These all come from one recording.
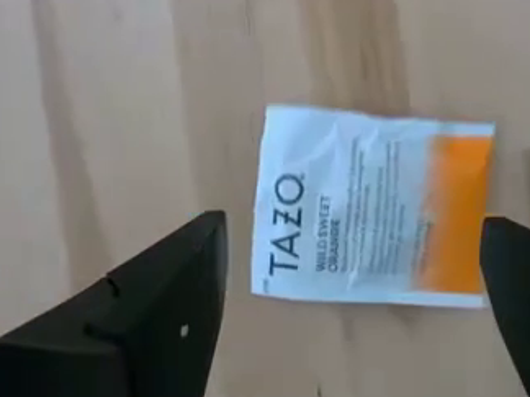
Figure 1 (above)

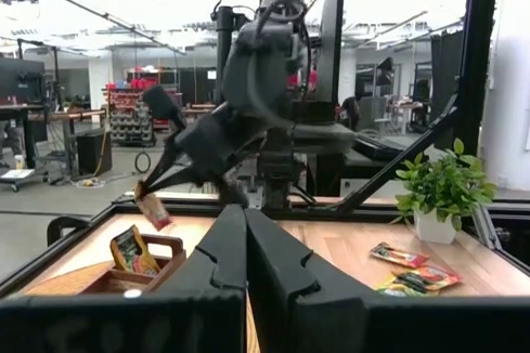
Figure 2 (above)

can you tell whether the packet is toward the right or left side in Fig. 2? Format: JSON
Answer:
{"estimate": "left"}
